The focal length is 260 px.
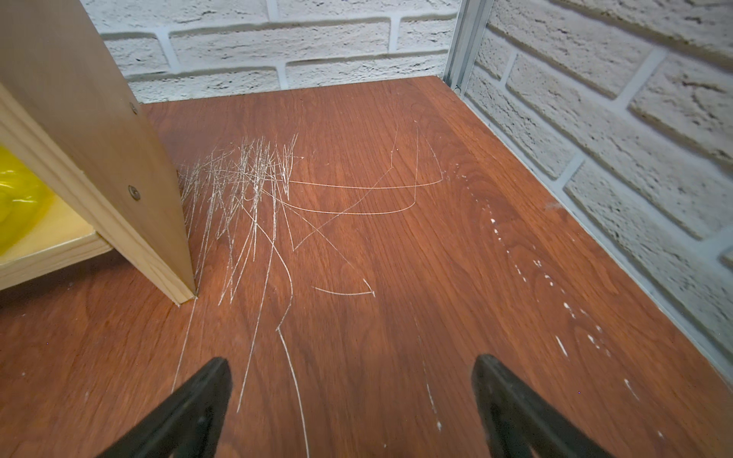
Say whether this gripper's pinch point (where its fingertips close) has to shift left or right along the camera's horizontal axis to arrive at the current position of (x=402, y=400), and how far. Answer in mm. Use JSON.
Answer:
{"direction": "right", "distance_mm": 27}

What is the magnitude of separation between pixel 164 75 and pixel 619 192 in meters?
0.552

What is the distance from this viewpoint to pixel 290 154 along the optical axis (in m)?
0.279

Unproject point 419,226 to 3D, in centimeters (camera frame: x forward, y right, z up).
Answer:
(22.1, 5.6, -0.1)

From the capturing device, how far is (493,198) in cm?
24.1

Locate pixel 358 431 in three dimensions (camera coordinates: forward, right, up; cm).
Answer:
(13.6, 0.3, -10.2)

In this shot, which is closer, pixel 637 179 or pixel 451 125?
pixel 637 179

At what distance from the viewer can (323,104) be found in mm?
348

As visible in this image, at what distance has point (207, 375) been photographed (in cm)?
8.3

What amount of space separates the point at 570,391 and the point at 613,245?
187mm

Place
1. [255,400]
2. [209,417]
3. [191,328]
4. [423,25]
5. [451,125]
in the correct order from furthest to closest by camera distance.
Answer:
[423,25] > [451,125] > [191,328] > [255,400] > [209,417]

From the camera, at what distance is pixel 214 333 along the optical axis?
16.6cm

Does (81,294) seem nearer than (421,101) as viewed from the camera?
Yes

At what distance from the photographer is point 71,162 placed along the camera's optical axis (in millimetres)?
97

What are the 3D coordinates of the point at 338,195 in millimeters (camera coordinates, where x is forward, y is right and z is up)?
(242, -14, 26)

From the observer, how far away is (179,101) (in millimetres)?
349

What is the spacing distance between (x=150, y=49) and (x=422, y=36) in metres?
0.378

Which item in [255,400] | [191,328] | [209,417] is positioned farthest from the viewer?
[191,328]

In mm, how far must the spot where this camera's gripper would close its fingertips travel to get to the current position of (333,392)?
65

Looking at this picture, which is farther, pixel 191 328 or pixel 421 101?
pixel 421 101

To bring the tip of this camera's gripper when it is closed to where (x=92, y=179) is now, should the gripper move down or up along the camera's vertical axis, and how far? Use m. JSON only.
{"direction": "up", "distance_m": 0.068}

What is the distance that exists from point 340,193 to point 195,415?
189 mm

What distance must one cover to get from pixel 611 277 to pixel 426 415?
172mm

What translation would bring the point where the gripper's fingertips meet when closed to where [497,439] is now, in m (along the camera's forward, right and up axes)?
(-0.013, 0.046, -0.014)

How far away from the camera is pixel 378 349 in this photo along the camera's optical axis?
0.525ft

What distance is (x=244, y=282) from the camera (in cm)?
18.8

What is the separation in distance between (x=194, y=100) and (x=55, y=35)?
0.839 feet
